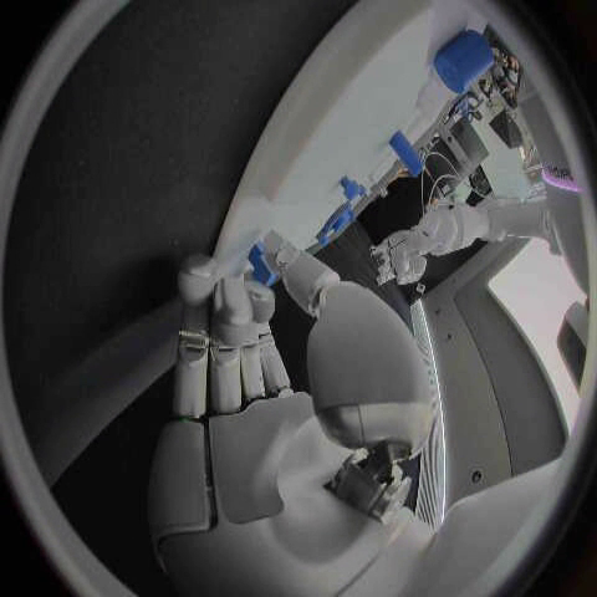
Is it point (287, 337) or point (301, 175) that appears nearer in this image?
point (301, 175)

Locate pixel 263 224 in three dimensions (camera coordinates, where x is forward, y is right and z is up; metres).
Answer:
(0.111, -0.021, 0.041)

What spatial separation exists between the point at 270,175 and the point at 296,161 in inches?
0.51

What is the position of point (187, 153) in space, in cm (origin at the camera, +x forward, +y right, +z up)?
(4.1, -3.6, 3.9)

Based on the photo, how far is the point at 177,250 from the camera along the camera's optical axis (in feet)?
0.23

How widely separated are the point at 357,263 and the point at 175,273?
166.3cm

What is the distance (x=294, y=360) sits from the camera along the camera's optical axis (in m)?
0.69

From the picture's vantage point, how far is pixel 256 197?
0.08 meters

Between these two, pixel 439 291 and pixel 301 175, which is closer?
pixel 301 175

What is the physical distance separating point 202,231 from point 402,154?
0.17 meters

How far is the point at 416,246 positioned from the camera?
288 millimetres

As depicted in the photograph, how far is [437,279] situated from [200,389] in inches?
124.71

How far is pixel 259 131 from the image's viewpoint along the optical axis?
0.06m

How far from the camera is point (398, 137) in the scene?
10.5 centimetres

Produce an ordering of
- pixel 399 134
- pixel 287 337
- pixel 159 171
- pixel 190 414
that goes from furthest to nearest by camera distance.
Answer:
1. pixel 287 337
2. pixel 399 134
3. pixel 190 414
4. pixel 159 171

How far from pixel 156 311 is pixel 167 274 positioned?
3.1 cm

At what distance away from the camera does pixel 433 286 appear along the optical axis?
2.26 metres

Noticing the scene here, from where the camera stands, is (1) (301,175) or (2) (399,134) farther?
(2) (399,134)

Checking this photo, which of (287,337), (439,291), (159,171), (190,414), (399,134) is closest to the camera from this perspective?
(159,171)

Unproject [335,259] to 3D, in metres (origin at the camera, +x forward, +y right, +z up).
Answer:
(1.294, 0.330, 0.247)

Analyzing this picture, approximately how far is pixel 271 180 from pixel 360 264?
169.5 cm

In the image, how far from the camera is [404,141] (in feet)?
0.34

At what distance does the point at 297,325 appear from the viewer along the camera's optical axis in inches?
30.73
